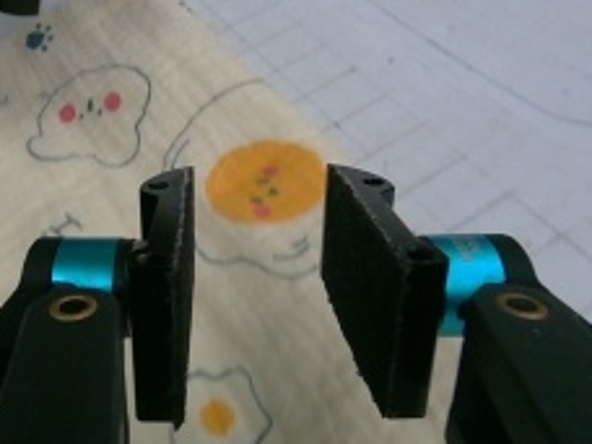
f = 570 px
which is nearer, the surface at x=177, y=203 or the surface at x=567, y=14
surface at x=177, y=203
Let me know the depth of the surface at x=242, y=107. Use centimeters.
21.7
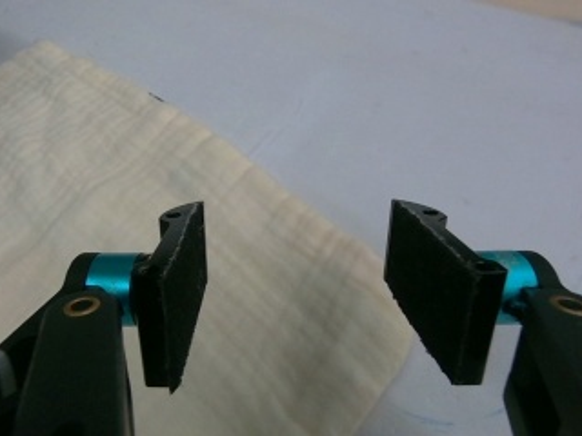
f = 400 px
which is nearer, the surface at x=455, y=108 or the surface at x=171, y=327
surface at x=171, y=327
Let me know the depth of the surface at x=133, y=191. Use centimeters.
17.8
